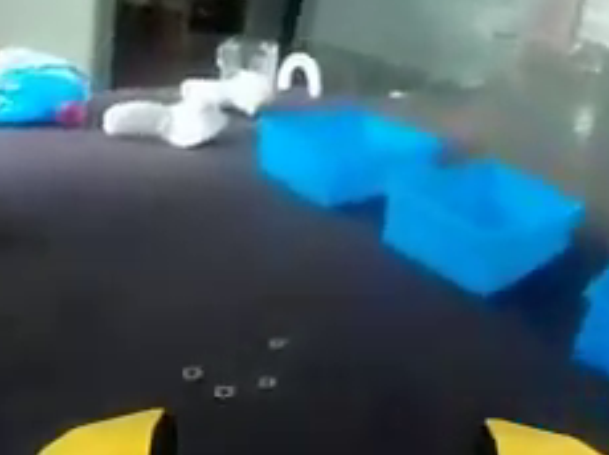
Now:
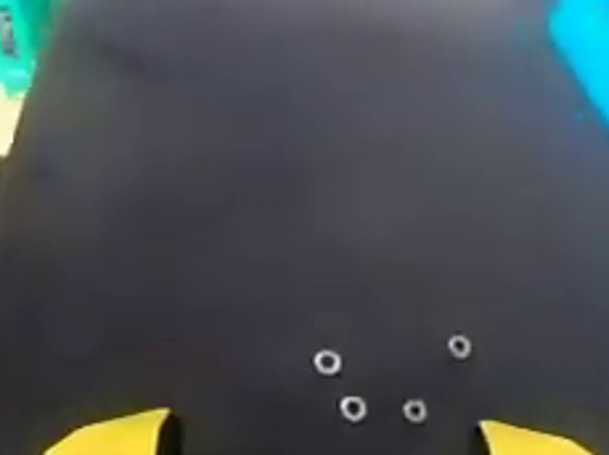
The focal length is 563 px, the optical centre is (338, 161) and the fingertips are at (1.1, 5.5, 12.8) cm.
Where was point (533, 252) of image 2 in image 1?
[301, 289]
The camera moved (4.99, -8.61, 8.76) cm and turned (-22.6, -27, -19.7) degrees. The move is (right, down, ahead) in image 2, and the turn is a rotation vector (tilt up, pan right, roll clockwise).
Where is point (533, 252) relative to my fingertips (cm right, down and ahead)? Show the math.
Same point in image 1: (301, 289)
Lens distortion: small
Corrected for the turn = (301, 289) rotated by (22.6, 27, 19.7) degrees = (572, 93)
Shift in y = 93 - 252 = -159 px
Pixels from centre = 93 - 161 = -68 px
Depth = (focal length * move down - pixels from centre * move ahead) / shift = (563 * (-8.61) - (-68) * 8.76) / (-159) = (-4847.43 - (-595.68)) / (-159) = -4251.75 / (-159) = 26.7 cm
Right of the camera: about 9.7 cm
Down from the camera: about 4.6 cm
Offset = (right, down, depth) - fingertips = (9.7, 4.6, 26.7) - (1.1, 5.5, 12.8) = (8.6, -0.9, 13.9) cm
Would closing now pinch that exact spot? no
